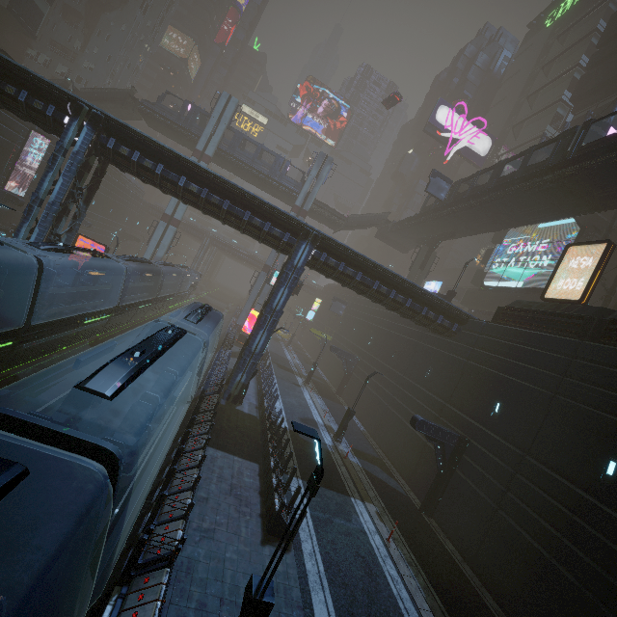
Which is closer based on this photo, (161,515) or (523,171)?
(161,515)

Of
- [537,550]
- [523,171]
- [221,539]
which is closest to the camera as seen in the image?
[221,539]

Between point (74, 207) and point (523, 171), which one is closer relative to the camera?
point (523, 171)

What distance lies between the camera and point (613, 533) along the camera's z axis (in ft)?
35.2

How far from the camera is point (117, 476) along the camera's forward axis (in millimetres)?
4398

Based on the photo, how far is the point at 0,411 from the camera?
4.07 meters

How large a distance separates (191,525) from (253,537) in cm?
211

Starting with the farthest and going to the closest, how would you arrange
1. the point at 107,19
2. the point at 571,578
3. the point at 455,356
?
1. the point at 107,19
2. the point at 455,356
3. the point at 571,578

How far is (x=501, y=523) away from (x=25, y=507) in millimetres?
17643

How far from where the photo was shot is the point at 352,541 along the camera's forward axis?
12430 millimetres

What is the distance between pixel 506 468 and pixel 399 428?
29.4ft

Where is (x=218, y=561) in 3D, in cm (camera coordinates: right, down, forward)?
(-259, 727, 887)

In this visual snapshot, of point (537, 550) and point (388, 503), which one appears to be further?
point (388, 503)

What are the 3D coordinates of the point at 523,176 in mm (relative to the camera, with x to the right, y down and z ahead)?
(16632, -10158, 23812)

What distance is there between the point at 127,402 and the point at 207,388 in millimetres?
10935

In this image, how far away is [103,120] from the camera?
18031 millimetres

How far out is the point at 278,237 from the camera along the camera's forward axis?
1927 centimetres

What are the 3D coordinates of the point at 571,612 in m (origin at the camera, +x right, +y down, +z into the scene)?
(9.33, 10.80, 10.95)

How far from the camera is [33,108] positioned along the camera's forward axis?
1623cm

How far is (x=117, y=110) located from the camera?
40.0m

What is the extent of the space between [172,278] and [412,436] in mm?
27832

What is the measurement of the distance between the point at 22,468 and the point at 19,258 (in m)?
11.7

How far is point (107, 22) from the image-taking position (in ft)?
180
